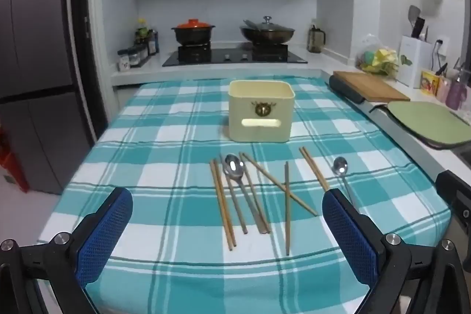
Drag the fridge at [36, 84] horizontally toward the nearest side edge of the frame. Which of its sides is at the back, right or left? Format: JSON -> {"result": "right"}
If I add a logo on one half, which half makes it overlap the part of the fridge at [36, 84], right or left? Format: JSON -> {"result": "left"}
